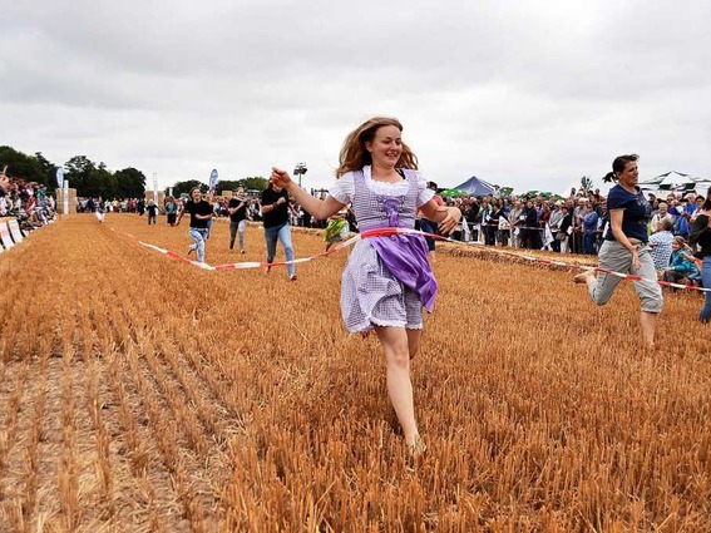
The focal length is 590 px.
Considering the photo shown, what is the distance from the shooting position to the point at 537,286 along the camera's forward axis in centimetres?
1107

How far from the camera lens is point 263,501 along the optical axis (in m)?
2.60

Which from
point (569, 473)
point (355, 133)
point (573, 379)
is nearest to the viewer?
point (569, 473)

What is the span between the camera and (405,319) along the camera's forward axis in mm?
3418

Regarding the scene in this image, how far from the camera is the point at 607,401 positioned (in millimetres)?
4042

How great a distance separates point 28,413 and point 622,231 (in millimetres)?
5629

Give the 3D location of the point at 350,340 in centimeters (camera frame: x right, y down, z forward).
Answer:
(-5, 73, 587)

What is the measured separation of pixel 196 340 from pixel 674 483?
436 cm

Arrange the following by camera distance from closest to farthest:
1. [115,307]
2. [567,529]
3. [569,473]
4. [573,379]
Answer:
[567,529] < [569,473] < [573,379] < [115,307]

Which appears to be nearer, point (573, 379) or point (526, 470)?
point (526, 470)

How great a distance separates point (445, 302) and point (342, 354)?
11.9 feet

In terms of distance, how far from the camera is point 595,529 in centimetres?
249

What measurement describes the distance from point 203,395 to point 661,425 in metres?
3.08

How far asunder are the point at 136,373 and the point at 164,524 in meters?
2.36

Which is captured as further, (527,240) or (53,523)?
(527,240)

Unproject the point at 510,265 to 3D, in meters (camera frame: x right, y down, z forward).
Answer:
(4.10, -0.03, 15.83)

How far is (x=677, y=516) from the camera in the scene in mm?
2609

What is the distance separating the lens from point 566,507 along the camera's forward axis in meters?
2.68

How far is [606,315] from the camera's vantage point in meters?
8.05

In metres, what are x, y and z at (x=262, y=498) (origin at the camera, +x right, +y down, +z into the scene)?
(-0.41, 1.01, 2.59)

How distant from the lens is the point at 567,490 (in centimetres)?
281

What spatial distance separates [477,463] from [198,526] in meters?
1.40

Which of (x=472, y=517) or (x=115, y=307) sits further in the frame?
(x=115, y=307)
